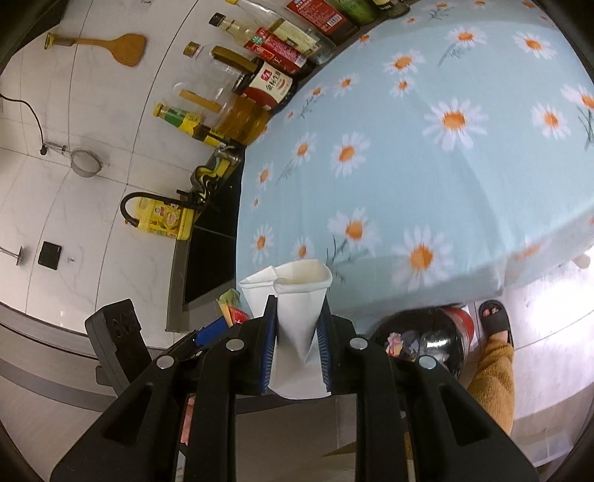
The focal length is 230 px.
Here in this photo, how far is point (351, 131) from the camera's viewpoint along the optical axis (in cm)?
25.2

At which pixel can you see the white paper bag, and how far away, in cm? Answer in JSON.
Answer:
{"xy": [293, 315], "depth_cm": 9.2}

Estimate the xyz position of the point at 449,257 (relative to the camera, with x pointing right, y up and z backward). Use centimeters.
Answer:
(11.5, -0.8, -14.1)

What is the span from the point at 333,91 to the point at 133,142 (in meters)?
0.649

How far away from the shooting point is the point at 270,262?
321 mm

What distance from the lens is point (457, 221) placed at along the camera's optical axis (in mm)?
140

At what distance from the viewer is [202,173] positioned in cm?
64.0

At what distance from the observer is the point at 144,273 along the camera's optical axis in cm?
68.6

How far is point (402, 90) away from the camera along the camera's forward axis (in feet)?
0.648

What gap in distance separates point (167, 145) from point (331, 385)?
2.551 feet

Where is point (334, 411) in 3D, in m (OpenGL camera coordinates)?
(0.225, -0.931, -1.022)

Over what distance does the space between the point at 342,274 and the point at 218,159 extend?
572 millimetres

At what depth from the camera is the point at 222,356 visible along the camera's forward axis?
0.067 meters

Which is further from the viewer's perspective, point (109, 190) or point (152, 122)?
point (109, 190)

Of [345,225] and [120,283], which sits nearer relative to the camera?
[345,225]

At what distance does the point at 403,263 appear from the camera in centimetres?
17.1

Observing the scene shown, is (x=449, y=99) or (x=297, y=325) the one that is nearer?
(x=297, y=325)

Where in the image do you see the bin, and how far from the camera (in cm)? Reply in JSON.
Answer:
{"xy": [420, 341], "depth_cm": 46.3}

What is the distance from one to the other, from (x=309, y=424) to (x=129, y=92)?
1.523 meters
